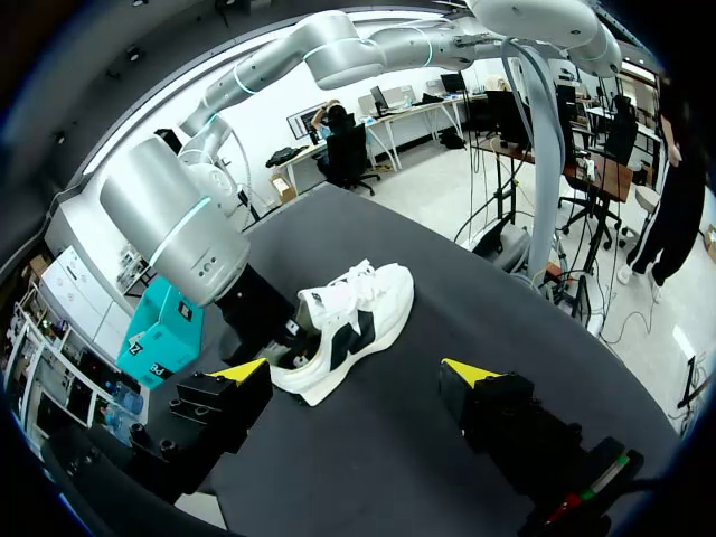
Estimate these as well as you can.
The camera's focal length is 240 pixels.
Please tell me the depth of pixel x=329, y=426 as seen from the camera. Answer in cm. ~29.9 centimetres.
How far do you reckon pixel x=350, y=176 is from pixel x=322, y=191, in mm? ~1601 millimetres.
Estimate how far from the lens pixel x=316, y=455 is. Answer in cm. ~26.7 centimetres.
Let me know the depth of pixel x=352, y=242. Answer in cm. ~62.8 centimetres.
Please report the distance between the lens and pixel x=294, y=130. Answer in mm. ~2676 millimetres.
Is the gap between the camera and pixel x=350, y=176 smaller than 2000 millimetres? No.
